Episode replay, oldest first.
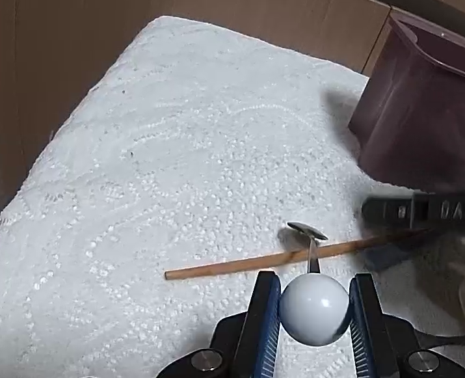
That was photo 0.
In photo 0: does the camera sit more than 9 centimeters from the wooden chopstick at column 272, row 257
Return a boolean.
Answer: true
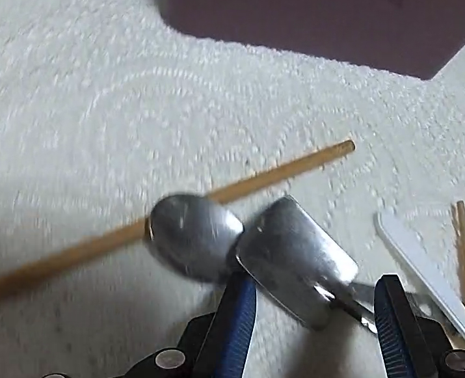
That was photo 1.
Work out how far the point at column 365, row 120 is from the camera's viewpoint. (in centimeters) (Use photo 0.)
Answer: About 30 centimeters from the camera.
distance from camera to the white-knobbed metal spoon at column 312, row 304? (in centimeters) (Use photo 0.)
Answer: Estimated at 10 centimeters.
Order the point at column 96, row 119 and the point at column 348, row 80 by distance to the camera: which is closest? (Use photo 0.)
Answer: Going with the point at column 96, row 119.
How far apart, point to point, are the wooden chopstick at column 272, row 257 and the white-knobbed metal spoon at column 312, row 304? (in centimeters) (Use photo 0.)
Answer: Looks like 11 centimeters.
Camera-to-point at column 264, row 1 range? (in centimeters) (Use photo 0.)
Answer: Looks like 39 centimeters.
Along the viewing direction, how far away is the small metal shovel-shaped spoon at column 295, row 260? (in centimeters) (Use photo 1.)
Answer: Roughly 13 centimeters from the viewpoint.
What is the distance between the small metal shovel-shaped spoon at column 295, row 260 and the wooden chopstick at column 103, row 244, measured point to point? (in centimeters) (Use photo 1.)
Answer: approx 6 centimeters
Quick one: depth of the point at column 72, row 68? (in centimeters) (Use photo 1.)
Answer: I'd say 15 centimeters.
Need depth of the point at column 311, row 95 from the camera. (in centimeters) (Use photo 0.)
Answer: 36 centimeters, roughly.
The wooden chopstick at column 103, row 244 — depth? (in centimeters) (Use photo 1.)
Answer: The camera is 12 centimeters from the wooden chopstick at column 103, row 244.
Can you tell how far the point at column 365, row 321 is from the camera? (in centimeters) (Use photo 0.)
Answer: Around 9 centimeters.
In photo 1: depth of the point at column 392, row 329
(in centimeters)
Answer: 9 centimeters or so.
